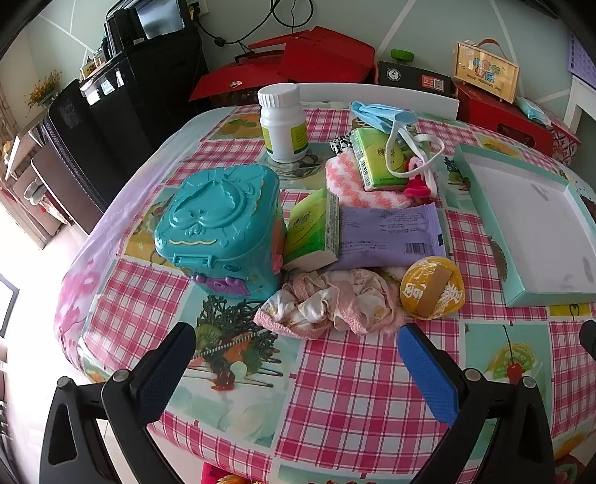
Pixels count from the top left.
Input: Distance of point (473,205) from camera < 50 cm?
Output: Yep
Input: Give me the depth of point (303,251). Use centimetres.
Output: 17.9 cm or so.
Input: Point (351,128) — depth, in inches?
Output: About 14.0 in.
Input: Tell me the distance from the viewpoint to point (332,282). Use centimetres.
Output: Approximately 17.6 cm.
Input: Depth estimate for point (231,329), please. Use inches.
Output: 7.1 in from the camera.
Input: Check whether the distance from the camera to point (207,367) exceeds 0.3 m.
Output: Nope
